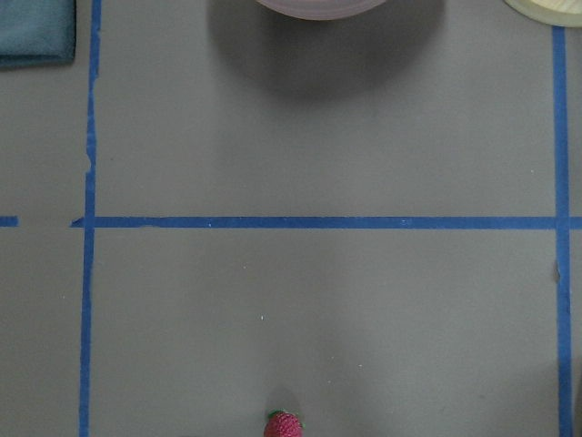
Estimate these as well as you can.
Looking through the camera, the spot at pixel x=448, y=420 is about 0.34 meters away.
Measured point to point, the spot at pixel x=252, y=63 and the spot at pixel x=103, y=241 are 0.21 meters apart.
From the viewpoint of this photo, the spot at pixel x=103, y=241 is 0.38 meters away.
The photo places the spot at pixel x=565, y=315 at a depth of 0.33 meters.
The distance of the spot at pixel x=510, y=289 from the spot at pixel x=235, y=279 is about 0.22 meters.
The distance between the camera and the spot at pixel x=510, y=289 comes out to 0.33 meters.
